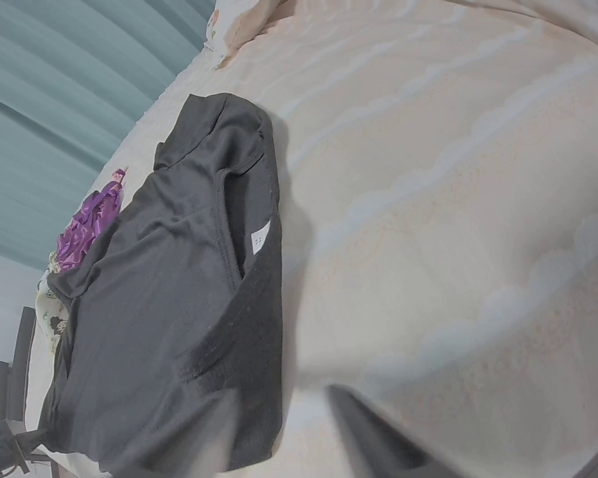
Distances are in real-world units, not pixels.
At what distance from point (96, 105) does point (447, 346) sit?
1.889 metres

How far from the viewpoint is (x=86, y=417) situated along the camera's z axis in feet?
0.605

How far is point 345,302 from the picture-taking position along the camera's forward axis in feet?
0.366

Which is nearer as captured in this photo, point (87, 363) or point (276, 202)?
point (276, 202)

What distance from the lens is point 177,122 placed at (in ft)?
1.135

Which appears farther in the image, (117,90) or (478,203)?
(117,90)

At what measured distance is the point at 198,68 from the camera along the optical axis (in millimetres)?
644

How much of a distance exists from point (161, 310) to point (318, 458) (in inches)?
6.93

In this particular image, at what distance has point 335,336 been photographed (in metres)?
0.106

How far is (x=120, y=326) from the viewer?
0.218 metres

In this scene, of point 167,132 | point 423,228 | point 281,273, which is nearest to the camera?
point 423,228

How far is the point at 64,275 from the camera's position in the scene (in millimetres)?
352

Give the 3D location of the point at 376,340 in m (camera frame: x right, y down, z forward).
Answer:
(0.035, 0.044, 0.097)

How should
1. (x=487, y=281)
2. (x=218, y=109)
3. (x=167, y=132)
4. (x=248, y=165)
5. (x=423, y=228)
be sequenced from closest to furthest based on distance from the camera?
1. (x=487, y=281)
2. (x=423, y=228)
3. (x=248, y=165)
4. (x=218, y=109)
5. (x=167, y=132)

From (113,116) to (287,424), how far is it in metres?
1.844

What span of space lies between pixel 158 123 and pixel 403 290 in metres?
0.728

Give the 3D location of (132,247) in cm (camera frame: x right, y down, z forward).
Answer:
(-22.4, 0.7, 27.2)

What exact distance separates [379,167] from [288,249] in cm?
7.4

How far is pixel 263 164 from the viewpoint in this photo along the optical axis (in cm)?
18.5

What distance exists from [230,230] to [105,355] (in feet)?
0.801

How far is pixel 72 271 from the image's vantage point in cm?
35.9

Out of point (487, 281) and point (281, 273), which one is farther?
point (281, 273)

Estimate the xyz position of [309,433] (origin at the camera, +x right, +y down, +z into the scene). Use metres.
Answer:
(0.007, 0.090, 0.089)
